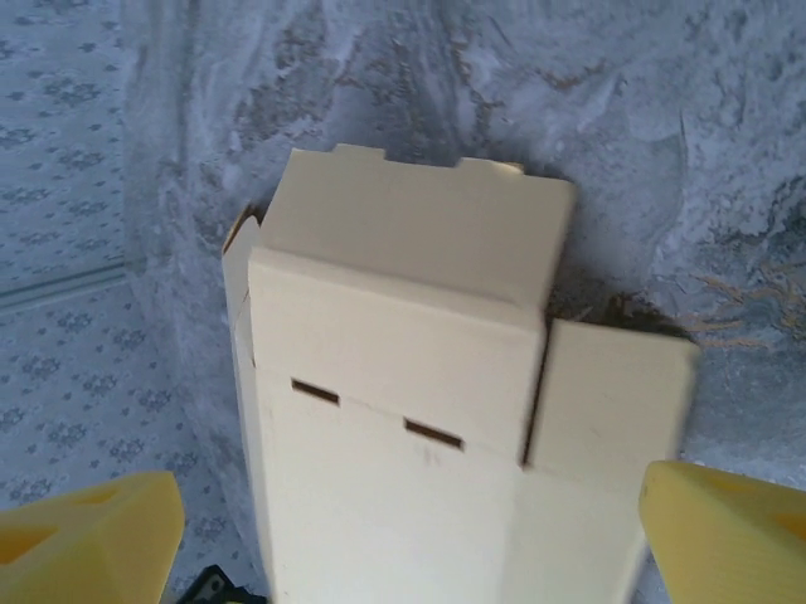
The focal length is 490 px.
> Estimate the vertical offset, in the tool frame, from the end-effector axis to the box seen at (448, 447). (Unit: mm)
34 down
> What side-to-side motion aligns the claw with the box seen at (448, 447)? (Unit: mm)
13 right
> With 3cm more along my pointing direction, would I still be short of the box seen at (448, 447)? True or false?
True.
